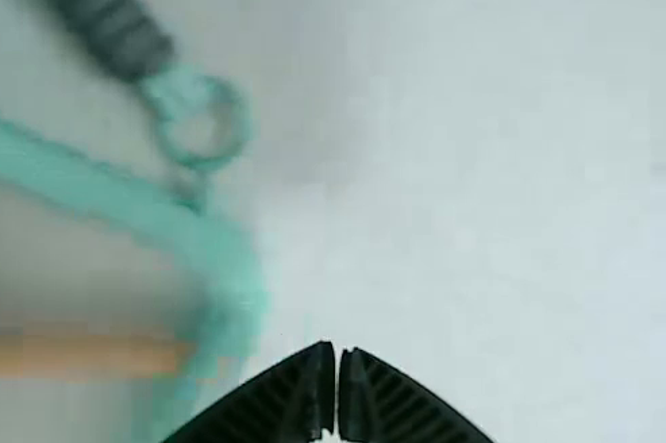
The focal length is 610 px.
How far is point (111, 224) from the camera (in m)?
0.164
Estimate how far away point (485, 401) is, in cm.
19.7
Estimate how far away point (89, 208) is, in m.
0.162
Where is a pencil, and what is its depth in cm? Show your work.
Pixel: (52, 353)
Edge pixels: (52, 378), (53, 334)
Apparent size = √((53 - 52)² + (378 - 334)²) = 44 px
Physical size ≈ 1.2 cm
Depth = focal length × physical size / apparent size = 610 × 1.2 / 44 = 16.6 cm
